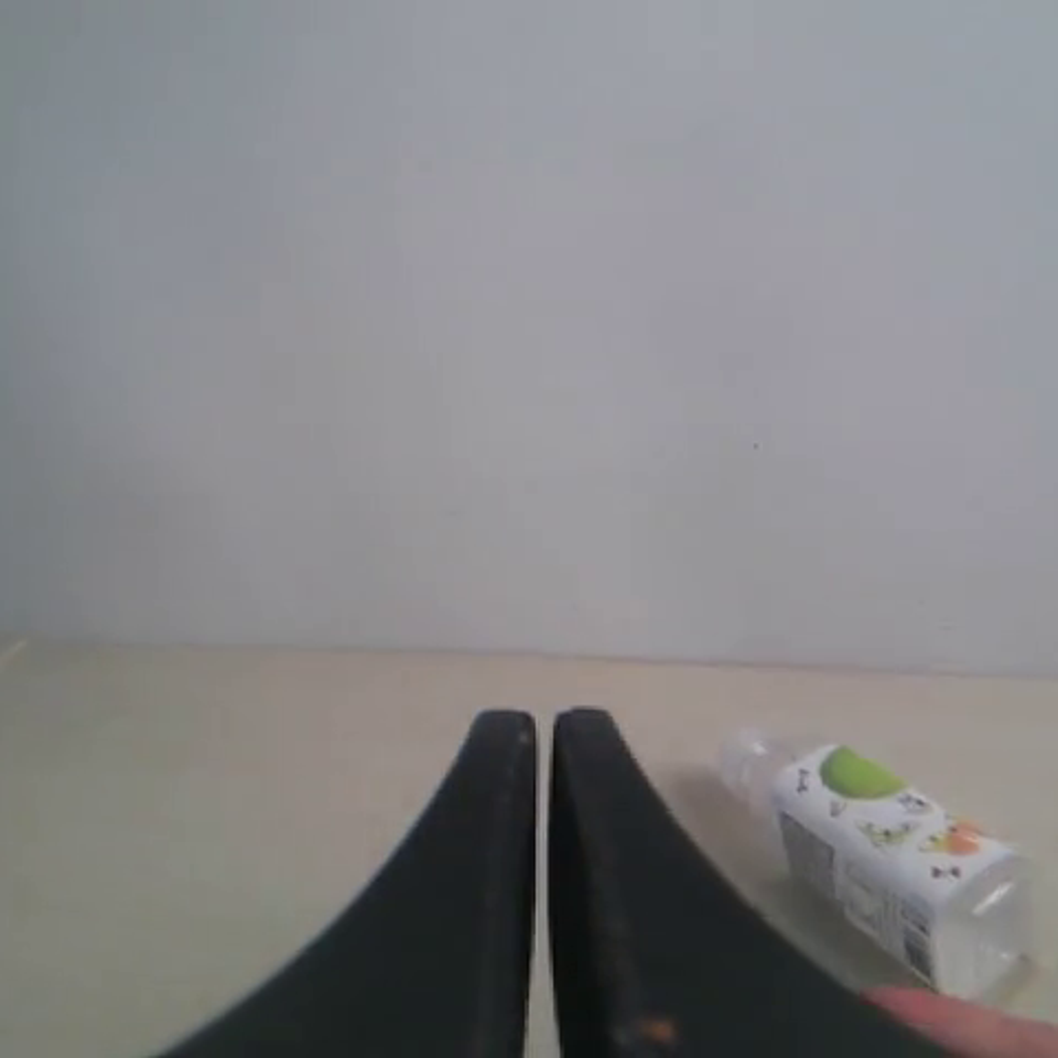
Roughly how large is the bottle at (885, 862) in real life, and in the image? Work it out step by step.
True span ≈ 18.6 cm
Edge pixels: (721, 760), (1029, 953)
Apparent span = √((1029 − 721)² + (953 − 760)²) = 363 px
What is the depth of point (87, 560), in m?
0.956
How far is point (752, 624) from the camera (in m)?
0.735
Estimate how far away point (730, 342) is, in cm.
64.1
